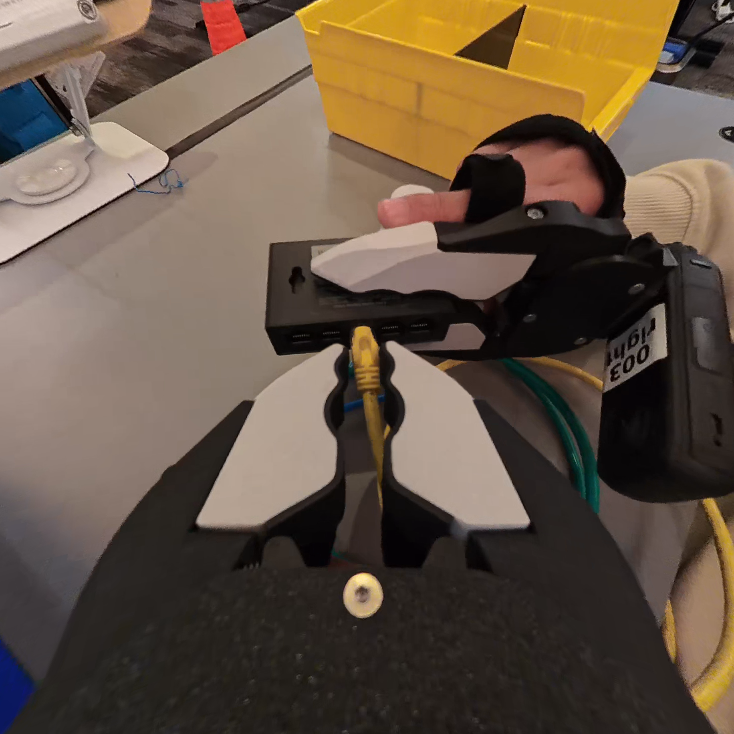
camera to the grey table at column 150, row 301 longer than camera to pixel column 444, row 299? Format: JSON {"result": true}
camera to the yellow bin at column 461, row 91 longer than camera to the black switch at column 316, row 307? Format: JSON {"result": true}
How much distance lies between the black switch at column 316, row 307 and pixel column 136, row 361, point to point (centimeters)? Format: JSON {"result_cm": 20.0}
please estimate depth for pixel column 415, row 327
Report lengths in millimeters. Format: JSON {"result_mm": 151}
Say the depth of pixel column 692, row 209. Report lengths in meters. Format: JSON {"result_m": 0.188}
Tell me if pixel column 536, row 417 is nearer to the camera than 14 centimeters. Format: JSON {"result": false}
